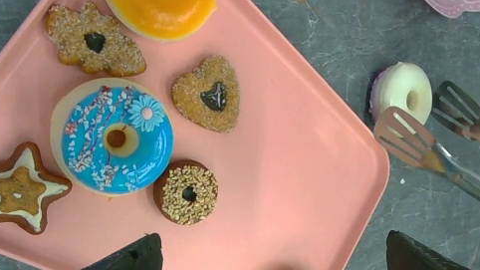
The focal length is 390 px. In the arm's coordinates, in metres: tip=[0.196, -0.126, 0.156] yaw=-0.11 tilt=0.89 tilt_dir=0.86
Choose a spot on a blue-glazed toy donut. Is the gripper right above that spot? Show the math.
Blue-glazed toy donut: at (111, 130)
Going straight down, the gripper lands at: (161, 194)
Gap right in the image ≈ -0.029 m
Gap up in the image ≈ 0.042 m
Image right, in the arm's axes = (cos(yaw), sin(yaw)) = (cos(-0.11), sin(-0.11)) = (0.994, -0.110)
Image up, in the arm's axes = (-sin(yaw), cos(yaw)) = (0.110, 0.994)
Move = gap right × image right + gap up × image up = -0.029 × (0.994, -0.110) + 0.042 × (0.110, 0.994) = (-0.024, 0.045) m
Target = tip + move = (0.196, -0.126) + (-0.024, 0.045) = (0.172, -0.081) m
Distance to move = √((-0.024)² + 0.045²) = 0.051 m
Lined up (within 0.02 m)? 0.051 ≥ 0.02, so no
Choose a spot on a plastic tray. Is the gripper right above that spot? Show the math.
Plastic tray: at (302, 169)
Going straight down, the gripper lands at: (161, 194)
Gap right in the image ≈ 0.129 m
Gap up in the image ≈ 0.005 m
Image right, in the arm's axes = (cos(yaw), sin(yaw)) = (cos(-0.11), sin(-0.11)) = (0.994, -0.110)
Image up, in the arm's axes = (-sin(yaw), cos(yaw)) = (0.110, 0.994)
Move = gap right × image right + gap up × image up = 0.129 × (0.994, -0.110) + 0.005 × (0.110, 0.994) = (0.129, -0.009) m
Target = tip + move = (0.196, -0.126) + (0.129, -0.009) = (0.325, -0.135) m
Distance to move = √(0.129² + (-0.009)²) = 0.129 m
Lined up (within 0.02 m)? 0.129 ≥ 0.02, so no
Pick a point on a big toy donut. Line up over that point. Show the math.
Big toy donut: at (168, 15)
Going straight down, the gripper lands at: (161, 194)
Gap right in the image ≈ 0.004 m
Gap up in the image ≈ 0.107 m
Image right, in the arm's axes = (cos(yaw), sin(yaw)) = (cos(-0.11), sin(-0.11)) = (0.994, -0.110)
Image up, in the arm's axes = (-sin(yaw), cos(yaw)) = (0.110, 0.994)
Move = gap right × image right + gap up × image up = 0.004 × (0.994, -0.110) + 0.107 × (0.110, 0.994) = (0.016, 0.106) m
Target = tip + move = (0.196, -0.126) + (0.016, 0.106) = (0.212, -0.020) m
Distance to move = √(0.016² + 0.106²) = 0.107 m
Lined up before moving (within 0.02 m)? 0.107 ≥ 0.02, so no
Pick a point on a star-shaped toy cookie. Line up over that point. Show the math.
Star-shaped toy cookie: at (16, 187)
Going straight down, the gripper lands at: (161, 194)
Gap right in the image ≈ -0.079 m
Gap up in the image ≈ 0.011 m
Image right, in the arm's axes = (cos(yaw), sin(yaw)) = (cos(-0.11), sin(-0.11)) = (0.994, -0.110)
Image up, in the arm's axes = (-sin(yaw), cos(yaw)) = (0.110, 0.994)
Move = gap right × image right + gap up × image up = -0.079 × (0.994, -0.110) + 0.011 × (0.110, 0.994) = (-0.077, 0.020) m
Target = tip + move = (0.196, -0.126) + (-0.077, 0.020) = (0.119, -0.106) m
Distance to move = √((-0.077)² + 0.020²) = 0.080 m
Lined up before moving (within 0.02 m)? 0.080 ≥ 0.02, so no
